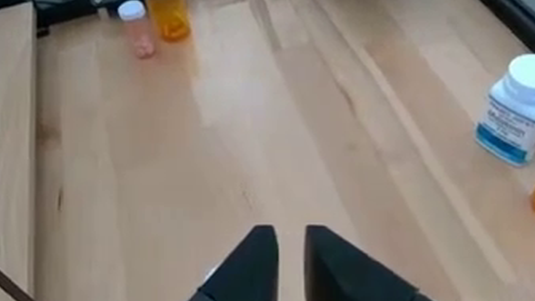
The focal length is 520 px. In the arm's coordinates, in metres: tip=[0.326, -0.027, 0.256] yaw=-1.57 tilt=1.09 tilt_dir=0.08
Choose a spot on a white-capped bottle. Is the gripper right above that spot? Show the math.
White-capped bottle: at (529, 93)
Where the gripper would land: below the image
Error right in the image ~ 0.180 m
Error up in the image ~ 0.234 m
Image right, in the arm's axes = (cos(yaw), sin(yaw)) = (cos(-1.57), sin(-1.57)) = (0.001, -1.000)
Image up, in the arm's axes = (-sin(yaw), cos(yaw)) = (1.000, 0.001)
Move = error right * image right + error up * image up = 0.180 * (0.001, -1.000) + 0.234 * (1.000, 0.001) = (0.234, -0.180) m
Goal = tip + move = (0.326, -0.027) + (0.234, -0.180) = (0.560, -0.207) m
Distance to move = sqrt(0.234**2 + (-0.180)**2) = 0.295 m
Lined up (within 0.02 m)? 0.295 >= 0.02, so no
